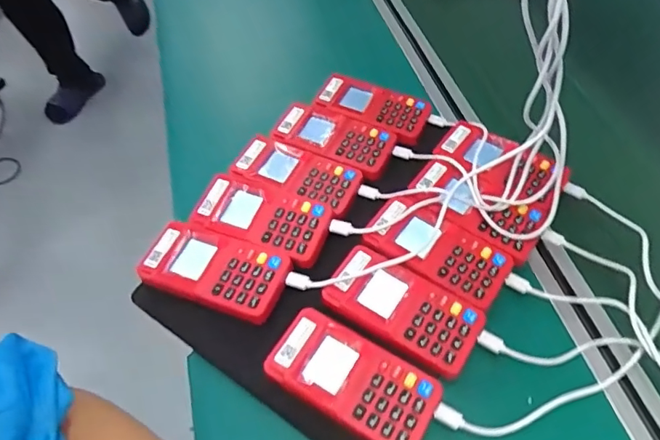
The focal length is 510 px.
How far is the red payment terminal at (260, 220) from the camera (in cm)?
45.0
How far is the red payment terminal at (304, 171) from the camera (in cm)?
47.7
